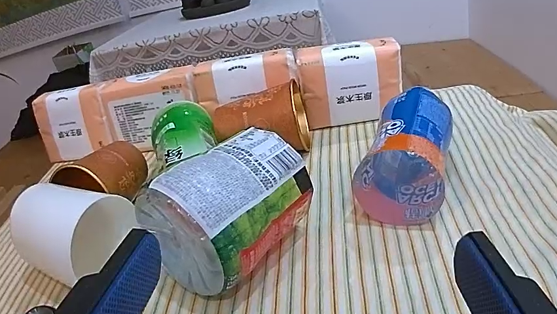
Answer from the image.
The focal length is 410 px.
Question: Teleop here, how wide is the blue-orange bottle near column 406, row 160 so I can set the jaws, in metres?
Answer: 0.055m

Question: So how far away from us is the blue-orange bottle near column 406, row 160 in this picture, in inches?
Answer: 10.7in

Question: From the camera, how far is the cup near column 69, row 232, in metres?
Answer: 0.220m

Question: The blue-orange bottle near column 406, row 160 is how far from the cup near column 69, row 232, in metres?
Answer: 0.230m

